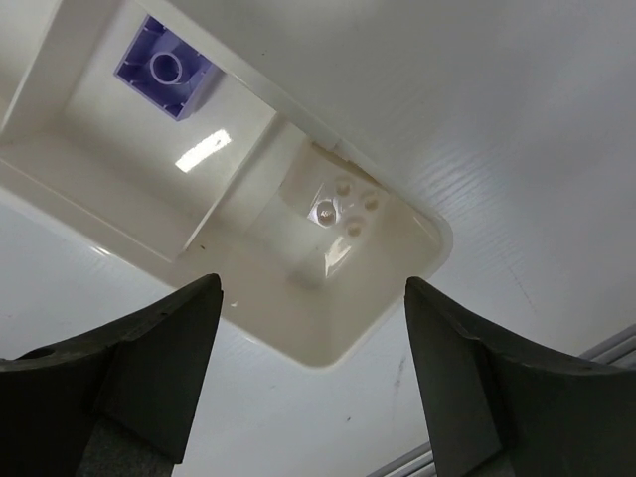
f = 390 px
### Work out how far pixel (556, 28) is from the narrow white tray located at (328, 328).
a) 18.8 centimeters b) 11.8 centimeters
a

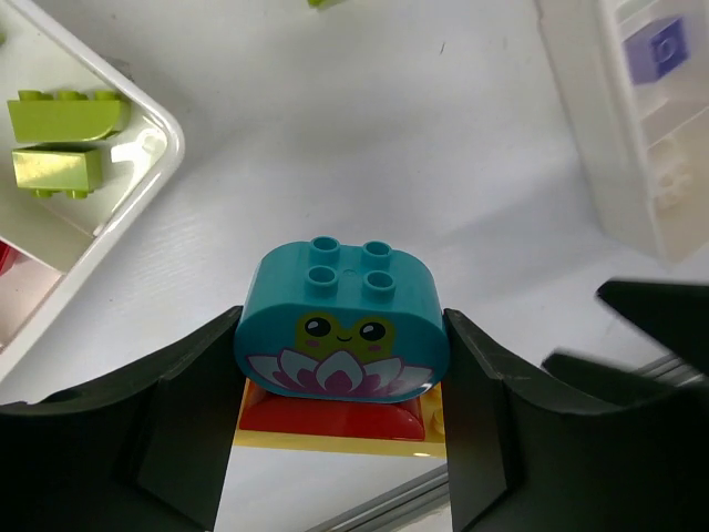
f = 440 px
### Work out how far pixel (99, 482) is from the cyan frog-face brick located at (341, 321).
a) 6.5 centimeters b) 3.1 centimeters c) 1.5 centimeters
a

